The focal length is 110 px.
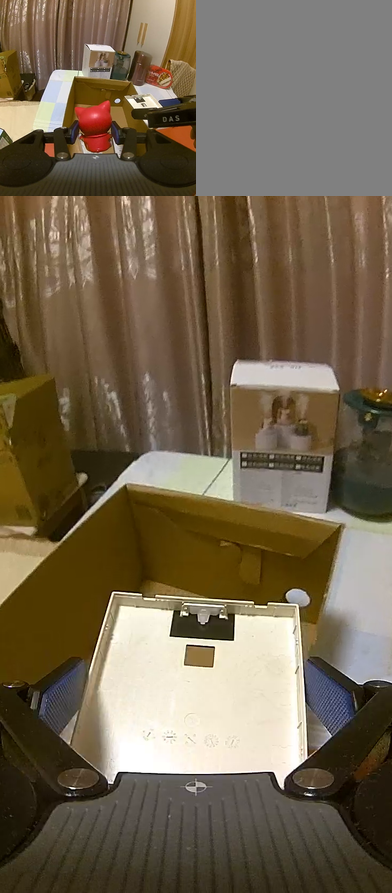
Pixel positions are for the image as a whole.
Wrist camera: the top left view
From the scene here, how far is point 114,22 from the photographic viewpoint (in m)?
1.201

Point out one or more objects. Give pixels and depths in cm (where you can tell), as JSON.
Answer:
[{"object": "white carton", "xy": [98, 61], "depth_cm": 52.8}, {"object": "green glass jar", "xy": [121, 66]}, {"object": "quilted bag", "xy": [181, 77], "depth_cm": 73.8}, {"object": "red cat figurine", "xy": [94, 120], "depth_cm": 13.0}, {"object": "red tin", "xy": [159, 77], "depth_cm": 64.9}, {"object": "open brown cardboard box", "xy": [98, 84], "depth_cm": 40.2}]

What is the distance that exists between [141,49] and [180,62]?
42.3cm

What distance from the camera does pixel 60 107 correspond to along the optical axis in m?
0.430

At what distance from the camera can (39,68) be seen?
4.680ft

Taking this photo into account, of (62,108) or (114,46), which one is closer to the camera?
(62,108)

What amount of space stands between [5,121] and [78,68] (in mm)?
1145

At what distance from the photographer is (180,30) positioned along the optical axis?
54.7 cm

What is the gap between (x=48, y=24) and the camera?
1080 millimetres

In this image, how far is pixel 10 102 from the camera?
730mm

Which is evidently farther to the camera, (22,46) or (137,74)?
(22,46)

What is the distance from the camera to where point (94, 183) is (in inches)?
1.61

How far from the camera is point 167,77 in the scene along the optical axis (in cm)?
63.6

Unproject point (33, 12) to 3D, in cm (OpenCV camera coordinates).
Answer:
(-79.3, -105.8, 91.5)

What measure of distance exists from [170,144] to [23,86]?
1.489 meters

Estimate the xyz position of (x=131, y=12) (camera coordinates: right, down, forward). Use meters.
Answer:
(0.427, -1.067, 1.061)

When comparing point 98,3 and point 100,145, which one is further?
point 98,3

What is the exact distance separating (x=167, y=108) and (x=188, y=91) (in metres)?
1.060
